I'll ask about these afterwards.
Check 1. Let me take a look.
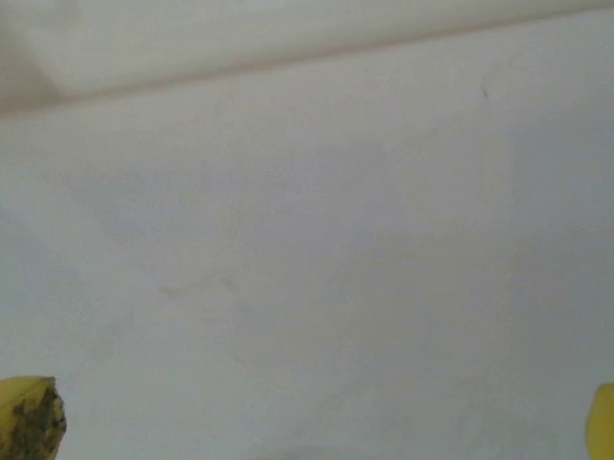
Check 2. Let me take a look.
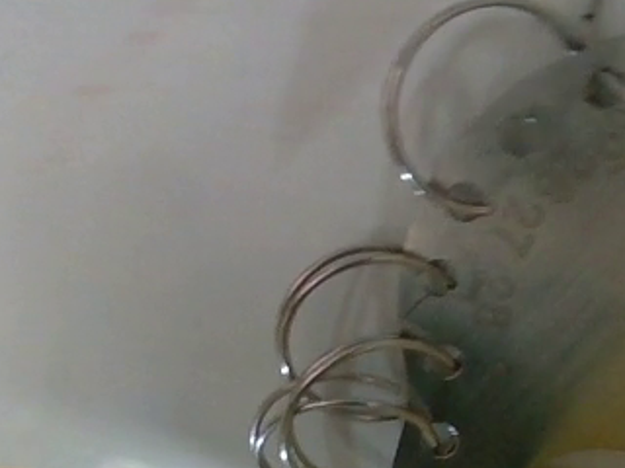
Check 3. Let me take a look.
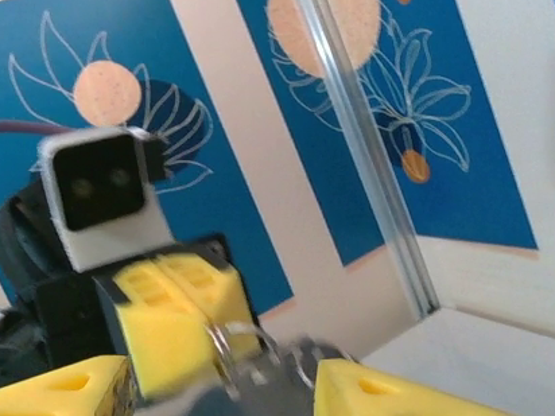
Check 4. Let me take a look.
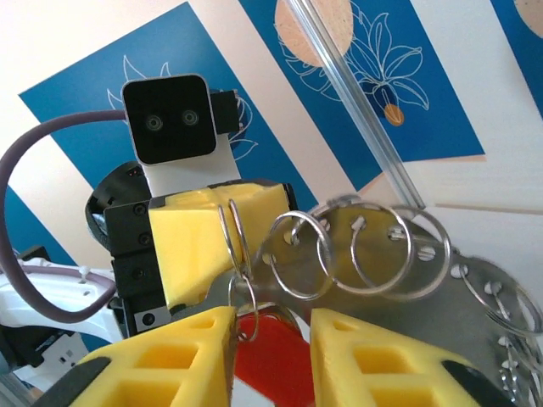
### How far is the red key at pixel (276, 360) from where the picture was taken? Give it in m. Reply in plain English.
From the viewpoint of this photo, the red key at pixel (276, 360) is 0.09 meters away.

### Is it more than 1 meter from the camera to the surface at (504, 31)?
No.

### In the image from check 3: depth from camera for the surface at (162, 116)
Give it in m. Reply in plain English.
From the lens, the surface at (162, 116) is about 0.82 meters away.

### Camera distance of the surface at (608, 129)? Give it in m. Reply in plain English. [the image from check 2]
Seen from the camera, the surface at (608, 129) lies at a depth of 0.08 meters.

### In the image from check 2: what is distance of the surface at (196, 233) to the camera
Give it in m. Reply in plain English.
The surface at (196, 233) has a depth from the camera of 0.10 meters.

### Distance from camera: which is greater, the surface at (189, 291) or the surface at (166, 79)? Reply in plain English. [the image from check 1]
Ranking the surface at (189, 291) and the surface at (166, 79) by depth, the farther comes out as the surface at (166, 79).

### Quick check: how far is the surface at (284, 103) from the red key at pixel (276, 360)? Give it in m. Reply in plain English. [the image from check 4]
A string stretched from the surface at (284, 103) to the red key at pixel (276, 360) would measure 0.80 meters.

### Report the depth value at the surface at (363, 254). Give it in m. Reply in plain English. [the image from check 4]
The estimated depth of the surface at (363, 254) from the camera is 0.09 meters.

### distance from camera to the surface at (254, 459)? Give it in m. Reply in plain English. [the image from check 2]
The scene depth at the surface at (254, 459) is 0.11 meters.

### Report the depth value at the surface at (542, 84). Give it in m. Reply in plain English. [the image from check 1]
From where the picture was taken, the surface at (542, 84) is about 0.36 meters away.

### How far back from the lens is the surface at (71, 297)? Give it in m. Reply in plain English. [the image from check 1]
In camera coordinates, the surface at (71, 297) has a depth of 0.37 meters.

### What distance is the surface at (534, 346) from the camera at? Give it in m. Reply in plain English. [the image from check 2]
The distance between the camera and the surface at (534, 346) comes out to 0.09 meters.

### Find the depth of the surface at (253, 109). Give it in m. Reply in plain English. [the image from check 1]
Looking through the camera, the surface at (253, 109) is about 0.44 meters away.

